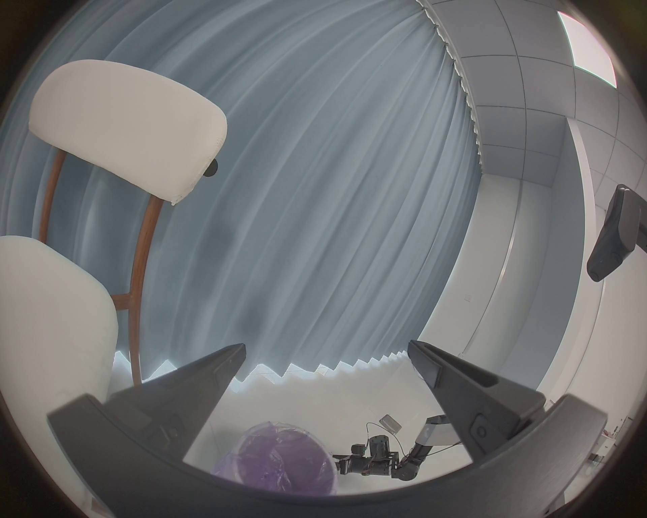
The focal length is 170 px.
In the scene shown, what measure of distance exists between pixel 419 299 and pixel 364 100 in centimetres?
138.8

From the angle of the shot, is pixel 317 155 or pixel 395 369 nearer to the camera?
pixel 317 155

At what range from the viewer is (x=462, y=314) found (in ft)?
5.042

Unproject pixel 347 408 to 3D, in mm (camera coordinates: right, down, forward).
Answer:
(124, 753, 711)

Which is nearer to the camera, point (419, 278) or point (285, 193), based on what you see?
point (285, 193)

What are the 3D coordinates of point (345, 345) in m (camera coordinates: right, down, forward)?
(0.126, 0.494, 0.945)

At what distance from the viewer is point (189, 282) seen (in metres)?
0.426

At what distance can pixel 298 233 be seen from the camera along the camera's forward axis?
556 mm

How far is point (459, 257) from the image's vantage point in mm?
1678

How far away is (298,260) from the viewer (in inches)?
21.89

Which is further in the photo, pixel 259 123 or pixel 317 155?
pixel 317 155

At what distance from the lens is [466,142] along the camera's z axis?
42.35 inches

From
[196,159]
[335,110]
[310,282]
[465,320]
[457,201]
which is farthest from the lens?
[465,320]

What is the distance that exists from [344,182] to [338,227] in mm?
192

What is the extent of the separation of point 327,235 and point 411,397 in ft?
4.180

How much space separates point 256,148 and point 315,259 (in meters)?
0.437

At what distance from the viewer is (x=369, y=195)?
2.276 ft

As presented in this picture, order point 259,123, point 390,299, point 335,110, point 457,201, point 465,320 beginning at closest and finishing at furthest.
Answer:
point 259,123
point 335,110
point 390,299
point 457,201
point 465,320

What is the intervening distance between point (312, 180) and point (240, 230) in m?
0.291

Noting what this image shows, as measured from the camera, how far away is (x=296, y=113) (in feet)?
1.327

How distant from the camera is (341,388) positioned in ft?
2.794

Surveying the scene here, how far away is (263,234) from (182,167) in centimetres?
37.3

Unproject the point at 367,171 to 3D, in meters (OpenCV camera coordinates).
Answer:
(0.188, -0.374, 0.683)
